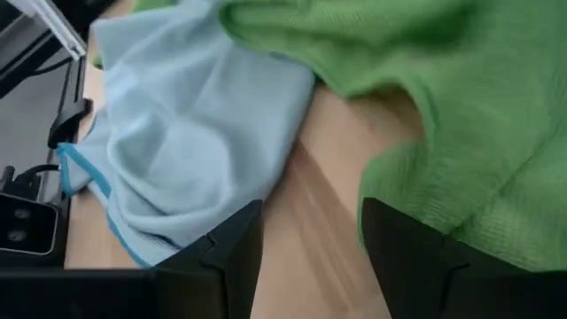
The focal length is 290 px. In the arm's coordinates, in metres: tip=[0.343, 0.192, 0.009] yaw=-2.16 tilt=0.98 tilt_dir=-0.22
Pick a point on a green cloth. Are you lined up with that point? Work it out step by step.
Green cloth: pixel (473, 53)
Going straight down, the gripper lands at: (333, 225)
Error right in the picture ≈ 0.071 m
Error up in the picture ≈ 0.061 m
Picture right, in the arm's axes = (cos(yaw), sin(yaw)) = (cos(-2.16), sin(-2.16)) = (-0.556, -0.831)
Picture up, in the arm's axes = (-sin(yaw), cos(yaw)) = (0.831, -0.556)
Move = error right × picture right + error up × picture up = 0.071 × (-0.556, -0.831) + 0.061 × (0.831, -0.556) = (0.011, -0.093) m
Goal = tip + move = (0.343, 0.192) + (0.011, -0.093) = (0.354, 0.099) m
Length of the move = √(0.011² + (-0.093)²) = 0.094 m
Lined up (within 0.02 m)? 0.094 ≥ 0.02, so no
